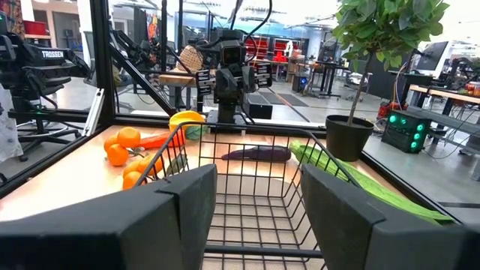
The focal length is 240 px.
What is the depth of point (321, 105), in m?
4.017
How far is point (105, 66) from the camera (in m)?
0.691
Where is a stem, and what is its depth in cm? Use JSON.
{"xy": [370, 55], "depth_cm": 60.2}
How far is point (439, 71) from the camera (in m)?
3.099
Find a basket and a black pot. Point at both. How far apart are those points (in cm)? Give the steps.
Basket: at (260, 235), depth ~ 34.6 cm
Black pot: at (347, 138), depth ~ 62.2 cm
Offset in the image plane ~ 28.3 cm
Depth offset = 62.2 - 34.6 = 27.6 cm
Distance = sqrt(offset in the image plane**2 + depth offset**2) = sqrt(28.3**2 + 27.6**2) = 39.5 cm
